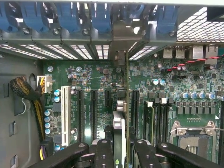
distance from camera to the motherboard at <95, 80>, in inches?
8.2 in
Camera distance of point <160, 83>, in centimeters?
20.4 cm
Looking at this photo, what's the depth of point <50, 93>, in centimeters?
20.4 cm
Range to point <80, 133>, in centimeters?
20.7 cm
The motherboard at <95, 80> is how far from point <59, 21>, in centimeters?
12.8 cm
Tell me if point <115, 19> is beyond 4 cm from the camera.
Yep
